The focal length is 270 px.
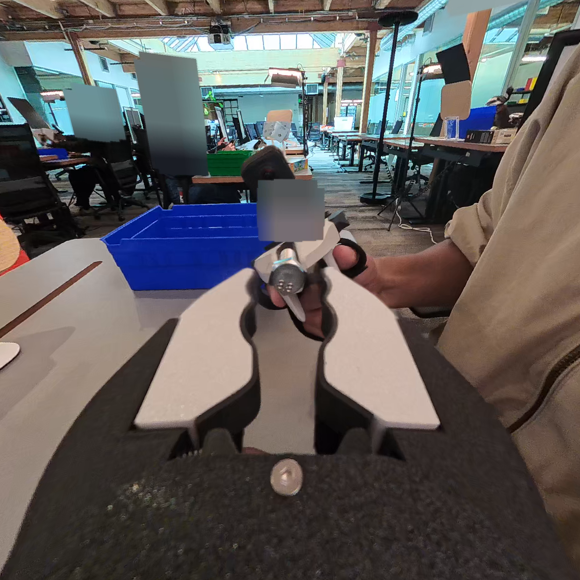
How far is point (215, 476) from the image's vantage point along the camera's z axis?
0.049m

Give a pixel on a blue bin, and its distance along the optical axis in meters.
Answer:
(185, 247), 0.427 meters

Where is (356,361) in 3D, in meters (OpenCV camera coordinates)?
(0.019, 0.020, 0.077)

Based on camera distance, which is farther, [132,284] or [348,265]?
[132,284]

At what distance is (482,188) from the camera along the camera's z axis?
7.125 ft

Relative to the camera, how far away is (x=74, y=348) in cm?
36.3

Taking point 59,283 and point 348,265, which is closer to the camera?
point 348,265

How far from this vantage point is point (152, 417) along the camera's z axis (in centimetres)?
6.3

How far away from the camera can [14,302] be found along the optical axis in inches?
18.37

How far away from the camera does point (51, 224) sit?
9.481 feet

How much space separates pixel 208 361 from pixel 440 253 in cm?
36.8

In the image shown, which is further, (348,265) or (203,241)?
(203,241)

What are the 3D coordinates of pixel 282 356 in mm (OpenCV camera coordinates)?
(-9, 84, 339)

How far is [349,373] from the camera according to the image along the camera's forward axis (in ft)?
0.241

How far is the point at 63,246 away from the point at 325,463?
87.7cm

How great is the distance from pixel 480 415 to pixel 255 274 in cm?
9.1

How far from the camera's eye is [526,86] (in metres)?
3.800

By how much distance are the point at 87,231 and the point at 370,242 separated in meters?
3.125
